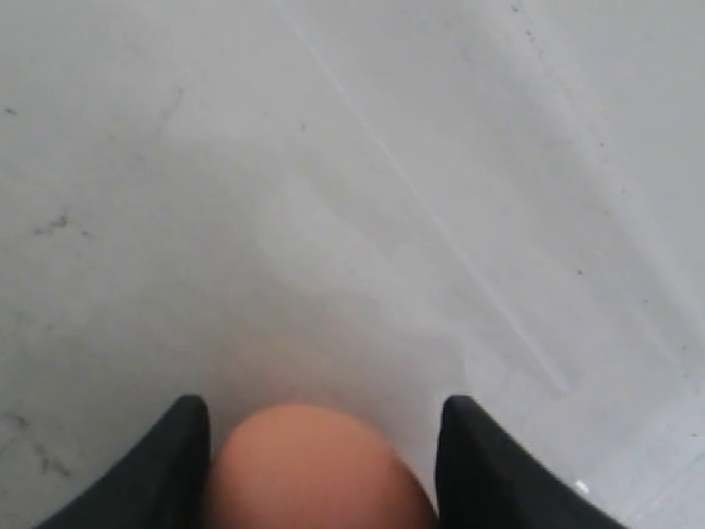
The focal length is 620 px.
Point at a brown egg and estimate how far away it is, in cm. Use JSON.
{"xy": [319, 517], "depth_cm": 8.9}
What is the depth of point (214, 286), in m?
0.12
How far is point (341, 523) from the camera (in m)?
0.09
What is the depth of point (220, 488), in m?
0.10
